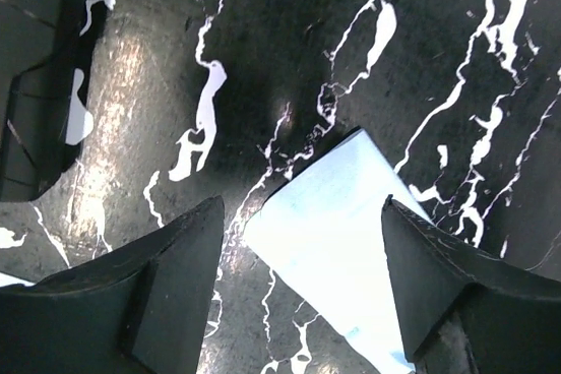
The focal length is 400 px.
1. The gripper needs to line up with the pale blue cloth at (331, 246); what side-to-side move does that take (mm)? Positive means left.
-13
2. Forward distance along the gripper's pointing direction, fingertips to the pale blue cloth at (331, 246) (mm)?
8
